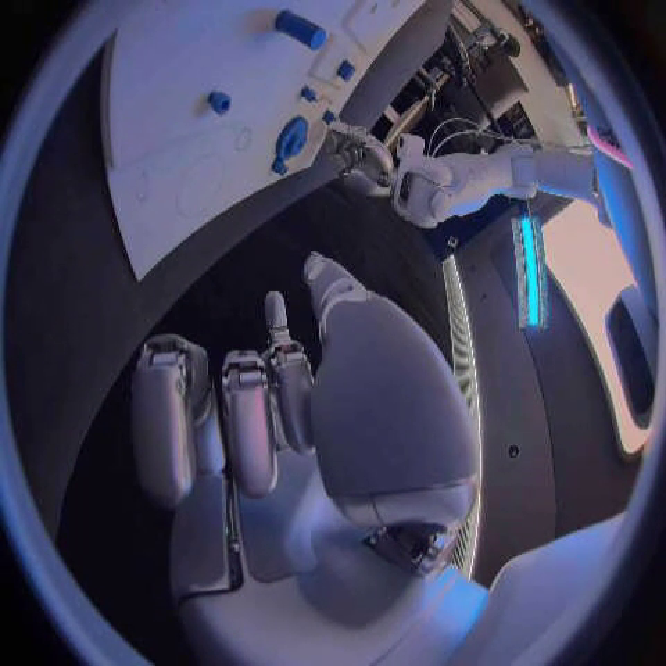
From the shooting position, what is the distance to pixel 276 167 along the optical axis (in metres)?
0.24

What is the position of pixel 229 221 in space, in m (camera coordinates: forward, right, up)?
(0.258, -0.156, 0.143)

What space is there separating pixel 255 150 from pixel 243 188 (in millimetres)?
50

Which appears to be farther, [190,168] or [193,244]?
[193,244]

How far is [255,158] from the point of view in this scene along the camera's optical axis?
0.19m

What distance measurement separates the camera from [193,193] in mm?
143

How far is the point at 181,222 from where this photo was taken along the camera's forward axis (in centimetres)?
15.3

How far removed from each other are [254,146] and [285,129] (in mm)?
52

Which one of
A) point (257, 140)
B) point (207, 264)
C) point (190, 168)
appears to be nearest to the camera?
point (190, 168)

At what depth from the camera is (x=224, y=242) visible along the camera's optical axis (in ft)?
0.93

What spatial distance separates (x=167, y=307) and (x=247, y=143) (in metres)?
0.21

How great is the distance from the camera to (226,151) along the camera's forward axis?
14.3cm

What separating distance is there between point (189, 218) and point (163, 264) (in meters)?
0.06

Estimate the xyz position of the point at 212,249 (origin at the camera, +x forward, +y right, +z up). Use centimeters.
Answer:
(26.4, -18.7, 11.0)

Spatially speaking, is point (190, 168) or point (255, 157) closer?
point (190, 168)

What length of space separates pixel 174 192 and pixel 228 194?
0.09 meters

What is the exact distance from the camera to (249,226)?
1.090 feet

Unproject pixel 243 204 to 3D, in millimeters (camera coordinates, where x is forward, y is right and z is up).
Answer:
(264, -137, 168)

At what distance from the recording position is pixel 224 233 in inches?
10.51

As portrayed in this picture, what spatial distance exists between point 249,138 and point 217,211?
0.09 m

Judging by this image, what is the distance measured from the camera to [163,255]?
0.507 feet

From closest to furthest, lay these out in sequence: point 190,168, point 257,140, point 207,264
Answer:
1. point 190,168
2. point 257,140
3. point 207,264
